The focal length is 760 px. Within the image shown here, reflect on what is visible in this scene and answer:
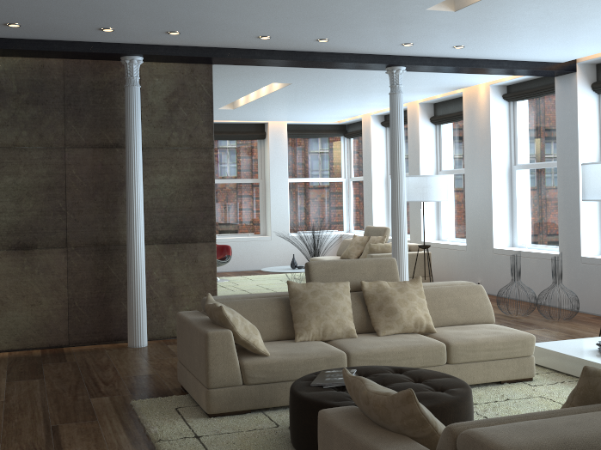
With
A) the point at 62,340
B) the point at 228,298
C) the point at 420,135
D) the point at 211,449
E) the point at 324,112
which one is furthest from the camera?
the point at 324,112

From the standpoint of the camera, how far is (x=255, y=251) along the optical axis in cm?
1539

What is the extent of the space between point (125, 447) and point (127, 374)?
1.92 metres

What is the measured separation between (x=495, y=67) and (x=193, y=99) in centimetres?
350

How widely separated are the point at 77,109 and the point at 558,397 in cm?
516

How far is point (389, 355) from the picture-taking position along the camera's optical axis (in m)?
5.45

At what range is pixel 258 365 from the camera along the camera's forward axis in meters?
5.11

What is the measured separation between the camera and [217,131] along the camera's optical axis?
50.1 feet

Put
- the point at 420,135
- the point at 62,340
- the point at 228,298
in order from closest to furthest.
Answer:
the point at 228,298
the point at 62,340
the point at 420,135

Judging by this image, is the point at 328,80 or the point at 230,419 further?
the point at 328,80

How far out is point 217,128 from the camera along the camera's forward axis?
602 inches

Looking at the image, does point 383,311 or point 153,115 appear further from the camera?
point 153,115

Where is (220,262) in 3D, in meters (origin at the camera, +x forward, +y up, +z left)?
(13.19, -0.64, 1.39)

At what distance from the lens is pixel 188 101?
799 centimetres

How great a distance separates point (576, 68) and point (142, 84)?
5157 millimetres

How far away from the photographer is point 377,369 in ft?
15.9

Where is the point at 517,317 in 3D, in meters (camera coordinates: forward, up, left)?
(9.04, -1.08, -2.53)

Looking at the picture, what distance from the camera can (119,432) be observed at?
482 centimetres

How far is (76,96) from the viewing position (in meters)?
7.59

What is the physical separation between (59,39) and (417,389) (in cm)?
480

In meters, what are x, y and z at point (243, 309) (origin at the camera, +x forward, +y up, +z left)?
(5.71, -0.63, 0.42)

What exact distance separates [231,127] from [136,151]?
26.2 feet

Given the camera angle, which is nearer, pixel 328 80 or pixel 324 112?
pixel 328 80
